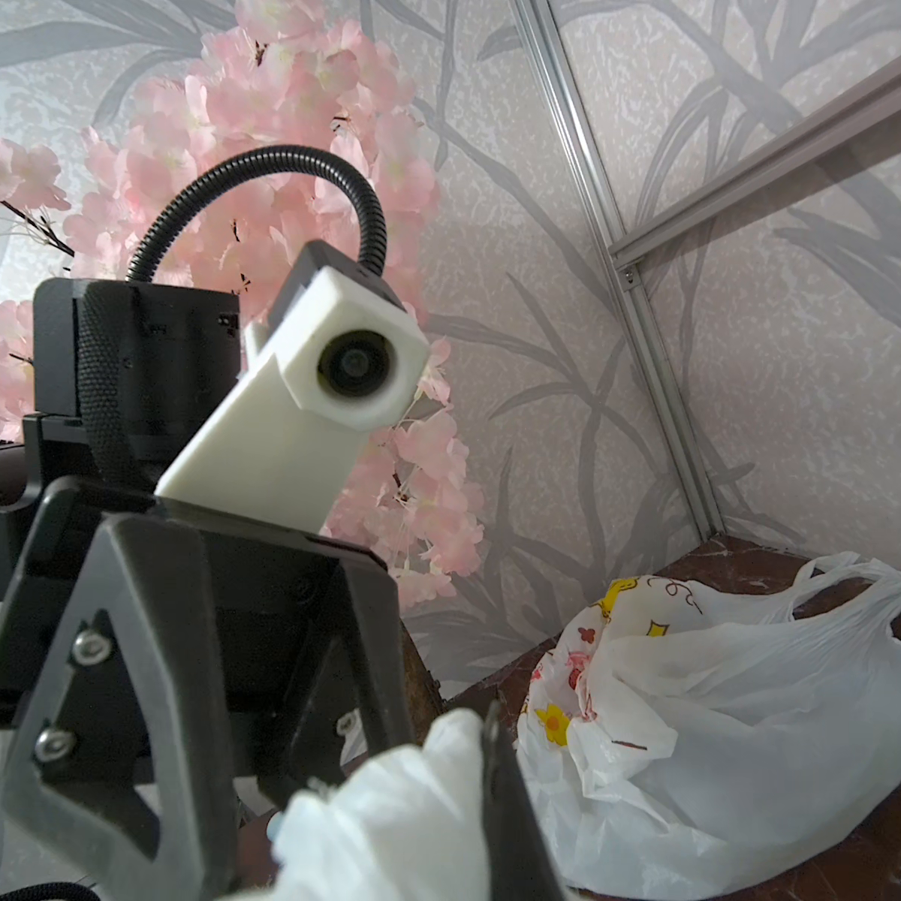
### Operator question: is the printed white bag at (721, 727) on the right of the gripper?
Yes.

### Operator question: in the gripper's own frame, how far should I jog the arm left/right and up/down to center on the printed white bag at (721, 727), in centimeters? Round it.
19 centimeters to the right, then 25 centimeters down.

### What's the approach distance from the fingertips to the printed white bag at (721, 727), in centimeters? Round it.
~19 centimeters.

